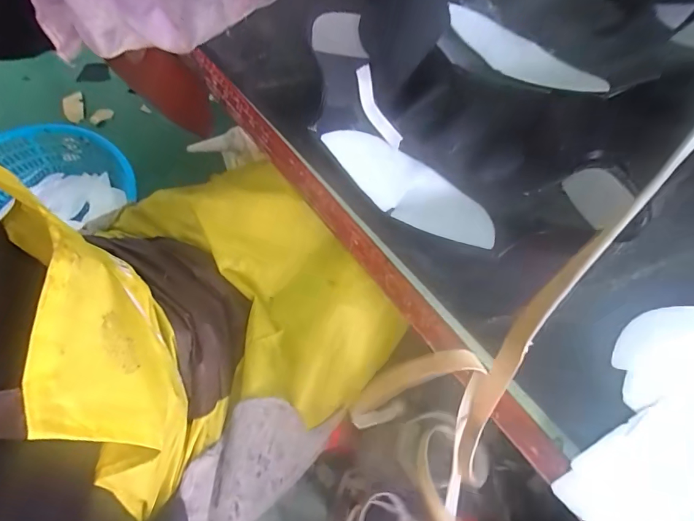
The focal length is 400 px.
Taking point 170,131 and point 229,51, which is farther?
point 170,131

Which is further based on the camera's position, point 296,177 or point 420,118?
point 296,177

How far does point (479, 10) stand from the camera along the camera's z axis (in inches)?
15.36

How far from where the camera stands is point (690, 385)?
0.979ft

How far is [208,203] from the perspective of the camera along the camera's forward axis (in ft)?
1.402

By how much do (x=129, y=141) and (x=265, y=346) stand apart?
1.260 metres

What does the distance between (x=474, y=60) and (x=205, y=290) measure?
1.098 ft

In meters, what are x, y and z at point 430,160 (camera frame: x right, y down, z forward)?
(0.074, -0.089, 0.360)

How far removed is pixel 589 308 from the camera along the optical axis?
0.319 metres

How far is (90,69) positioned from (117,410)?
4.714ft

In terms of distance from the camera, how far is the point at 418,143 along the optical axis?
1.197ft

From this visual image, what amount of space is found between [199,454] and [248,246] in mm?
200

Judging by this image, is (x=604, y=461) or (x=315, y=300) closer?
(x=604, y=461)

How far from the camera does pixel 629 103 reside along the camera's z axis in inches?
12.14

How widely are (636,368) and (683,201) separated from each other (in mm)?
166

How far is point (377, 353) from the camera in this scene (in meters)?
0.398

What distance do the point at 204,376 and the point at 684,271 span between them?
41.2 centimetres

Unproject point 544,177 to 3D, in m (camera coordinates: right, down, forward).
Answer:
(0.162, -0.068, 0.331)

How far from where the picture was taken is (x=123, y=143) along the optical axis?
1341mm

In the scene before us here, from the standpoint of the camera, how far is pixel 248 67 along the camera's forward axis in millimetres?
406

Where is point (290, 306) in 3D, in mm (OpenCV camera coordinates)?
(-58, 47, 410)

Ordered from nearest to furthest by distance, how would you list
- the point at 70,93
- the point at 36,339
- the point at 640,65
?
the point at 36,339, the point at 640,65, the point at 70,93

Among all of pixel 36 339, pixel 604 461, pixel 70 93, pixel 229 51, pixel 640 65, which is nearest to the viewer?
pixel 36 339
